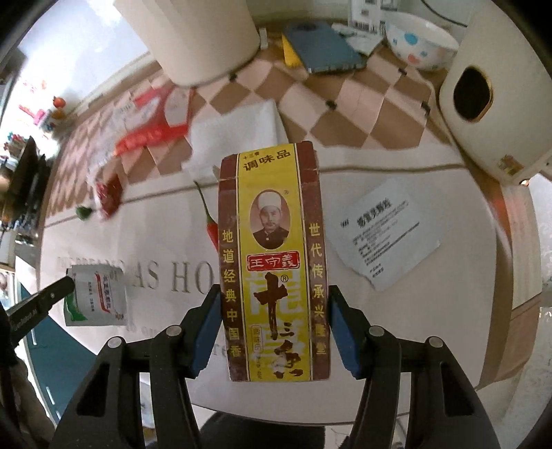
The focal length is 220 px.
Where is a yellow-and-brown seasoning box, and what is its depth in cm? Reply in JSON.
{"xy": [274, 255], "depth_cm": 10.2}
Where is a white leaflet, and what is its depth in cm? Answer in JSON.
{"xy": [383, 235], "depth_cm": 15.0}
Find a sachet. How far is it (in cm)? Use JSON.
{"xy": [96, 297], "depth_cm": 15.1}
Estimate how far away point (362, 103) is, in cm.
17.5
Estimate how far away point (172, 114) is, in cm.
22.2
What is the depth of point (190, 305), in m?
0.172
